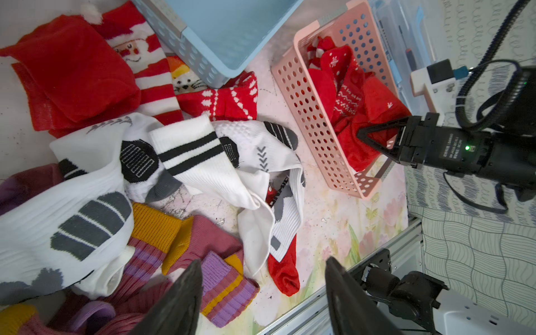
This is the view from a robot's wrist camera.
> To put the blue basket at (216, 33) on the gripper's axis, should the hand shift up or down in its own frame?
Up
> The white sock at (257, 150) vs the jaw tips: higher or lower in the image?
Higher
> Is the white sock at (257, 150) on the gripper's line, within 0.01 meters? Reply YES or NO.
NO
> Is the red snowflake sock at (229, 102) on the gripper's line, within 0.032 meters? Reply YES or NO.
NO
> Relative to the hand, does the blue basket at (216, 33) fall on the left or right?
Left
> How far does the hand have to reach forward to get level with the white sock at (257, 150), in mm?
207 millimeters
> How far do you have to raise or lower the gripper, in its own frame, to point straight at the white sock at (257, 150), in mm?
Down by 28 millimeters
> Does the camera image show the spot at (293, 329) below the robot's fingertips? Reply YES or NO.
YES
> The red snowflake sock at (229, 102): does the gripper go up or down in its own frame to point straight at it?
Up
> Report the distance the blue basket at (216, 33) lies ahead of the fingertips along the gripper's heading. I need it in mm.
275 millimeters
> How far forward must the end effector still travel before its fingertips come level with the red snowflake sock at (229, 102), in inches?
8.9 inches
